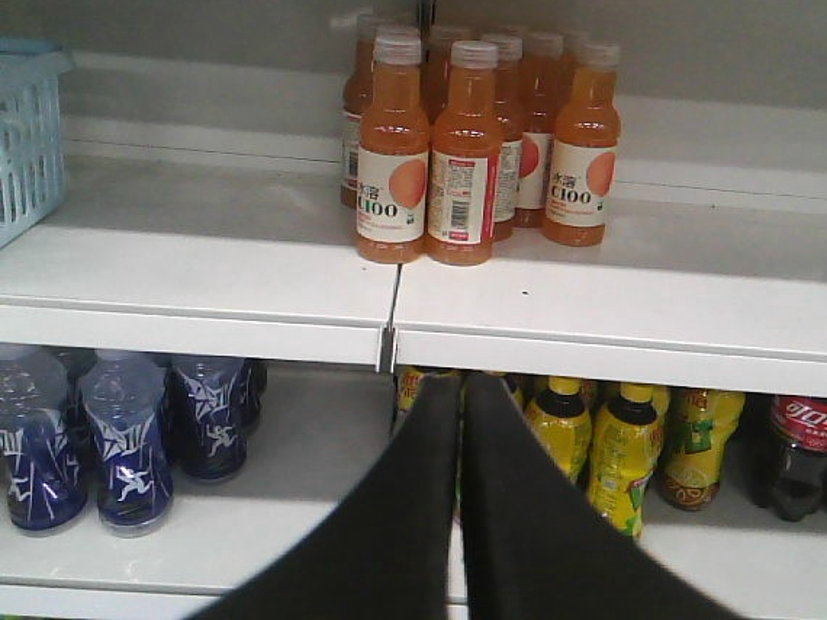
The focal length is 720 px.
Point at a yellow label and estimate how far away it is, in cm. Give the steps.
Location: (624, 456)
Edge pixels: (591, 467), (648, 477)
Apparent span = sqrt((648 - 591)^2 + (477 - 467)^2) = 58 px
Real span ≈ 5.4 cm
Distance = focal length * real span / apparent span = 720 * 5.4 / 58 = 67.0 cm
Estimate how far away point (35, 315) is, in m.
0.542
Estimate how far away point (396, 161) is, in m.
0.614
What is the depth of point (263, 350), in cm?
55.6
